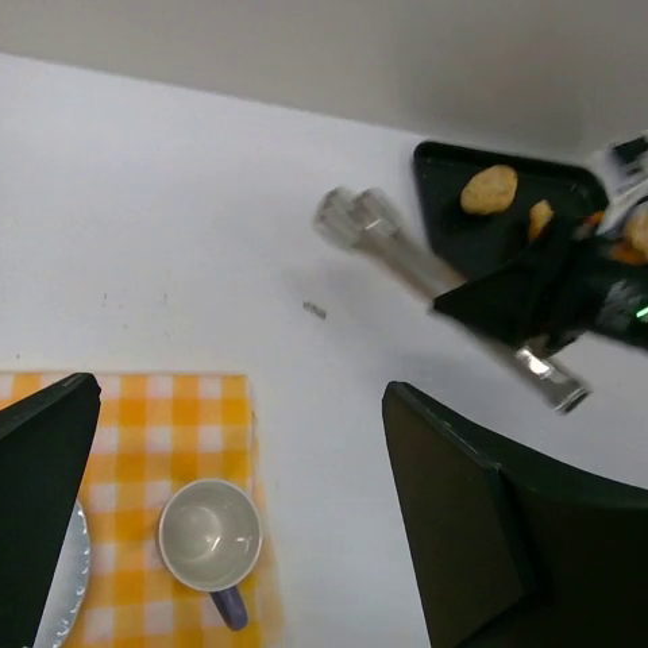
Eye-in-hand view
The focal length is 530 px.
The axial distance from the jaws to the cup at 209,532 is 2.9 in.
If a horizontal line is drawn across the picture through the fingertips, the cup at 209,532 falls below it.
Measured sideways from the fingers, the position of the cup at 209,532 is 1.5 in left.
